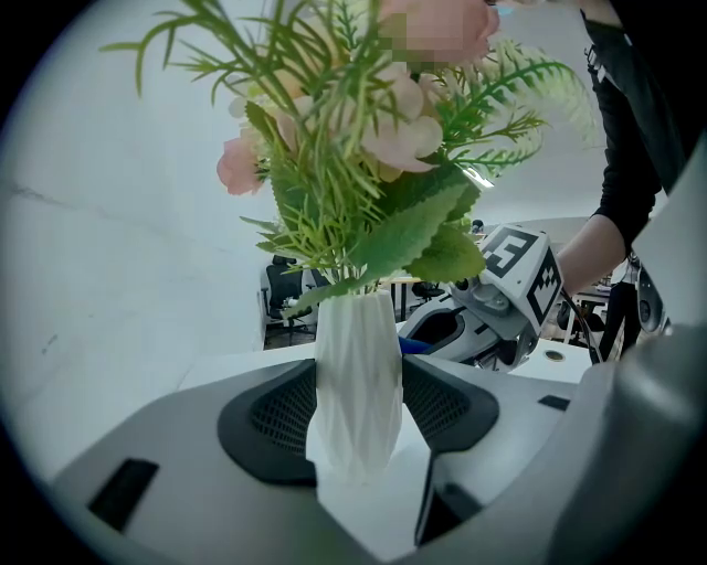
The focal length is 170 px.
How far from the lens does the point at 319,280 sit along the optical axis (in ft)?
7.762

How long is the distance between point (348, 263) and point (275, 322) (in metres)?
2.600

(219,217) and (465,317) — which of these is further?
(219,217)

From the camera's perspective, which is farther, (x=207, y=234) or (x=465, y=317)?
(x=207, y=234)

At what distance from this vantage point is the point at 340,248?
0.312ft

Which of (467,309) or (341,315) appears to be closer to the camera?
(341,315)

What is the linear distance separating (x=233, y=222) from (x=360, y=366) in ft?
3.534

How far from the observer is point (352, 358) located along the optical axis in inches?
3.66

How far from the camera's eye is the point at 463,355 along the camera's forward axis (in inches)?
4.56

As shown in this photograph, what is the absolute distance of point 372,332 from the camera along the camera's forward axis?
0.097 metres

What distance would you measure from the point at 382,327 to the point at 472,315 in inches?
3.98

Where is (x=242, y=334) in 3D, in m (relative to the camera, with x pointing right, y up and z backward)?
(-0.722, -0.348, -0.911)

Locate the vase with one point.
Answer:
[357, 363]

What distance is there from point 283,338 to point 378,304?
2.253 m

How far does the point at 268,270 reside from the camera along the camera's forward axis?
2066 mm

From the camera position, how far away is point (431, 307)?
187 millimetres

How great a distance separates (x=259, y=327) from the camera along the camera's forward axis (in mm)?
1594

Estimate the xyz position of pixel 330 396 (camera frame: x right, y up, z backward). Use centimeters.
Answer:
(-1.6, -7.2, -9.0)
